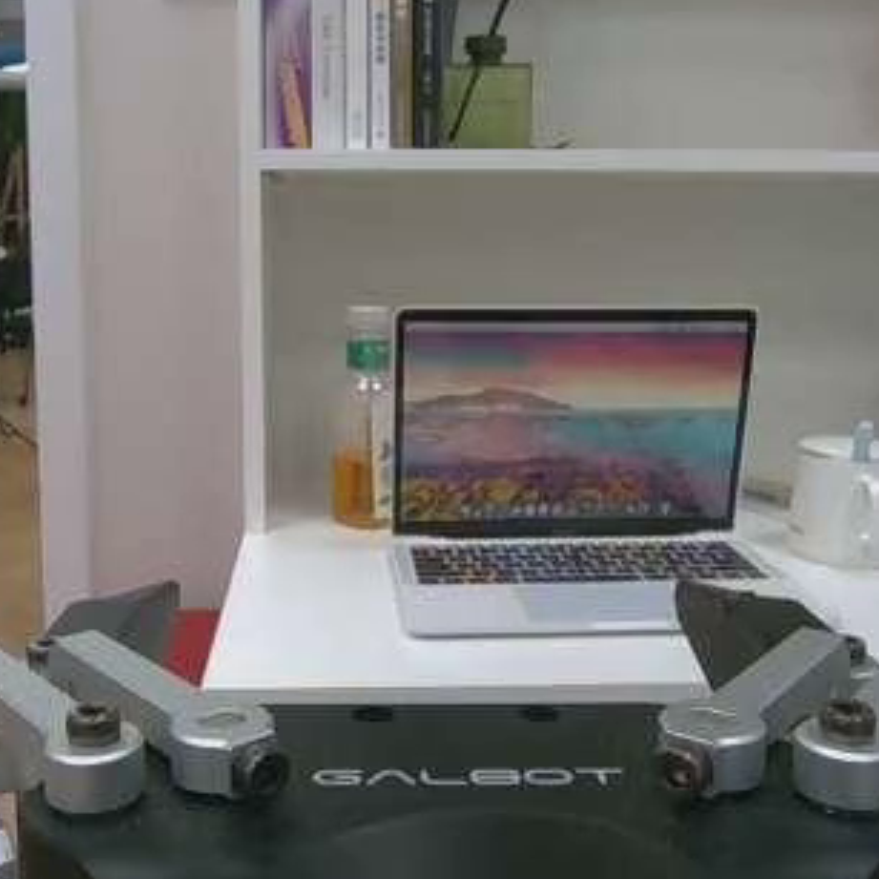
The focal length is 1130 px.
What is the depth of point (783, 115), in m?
1.233
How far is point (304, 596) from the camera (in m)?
0.862
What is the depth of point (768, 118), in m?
1.233
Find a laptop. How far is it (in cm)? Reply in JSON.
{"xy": [571, 439], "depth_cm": 95.1}
